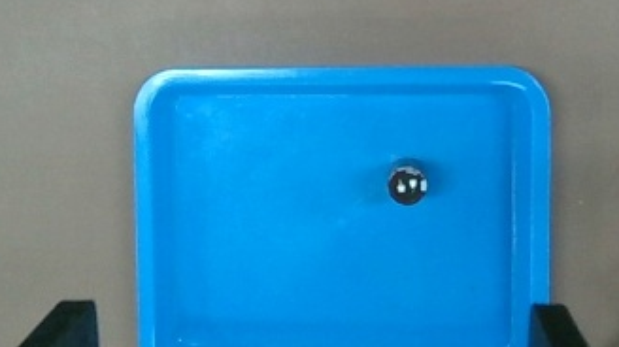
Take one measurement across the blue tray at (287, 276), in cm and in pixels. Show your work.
True span: about 33.2 cm
Edge pixels: (136, 231), (548, 231)
Span in pixels = 548 - 136 = 412 px
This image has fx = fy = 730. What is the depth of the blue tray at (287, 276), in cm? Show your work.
Depth = focal length * true span / span in pixels = 730 * 33.2 / 412 = 58.8 cm
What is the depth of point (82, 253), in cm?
62.8
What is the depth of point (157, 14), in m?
0.618
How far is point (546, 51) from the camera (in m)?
0.604
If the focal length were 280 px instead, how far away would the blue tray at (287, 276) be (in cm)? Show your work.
Depth = focal length * true span / span in pixels = 280 * 33.2 / 412 = 22.6 cm
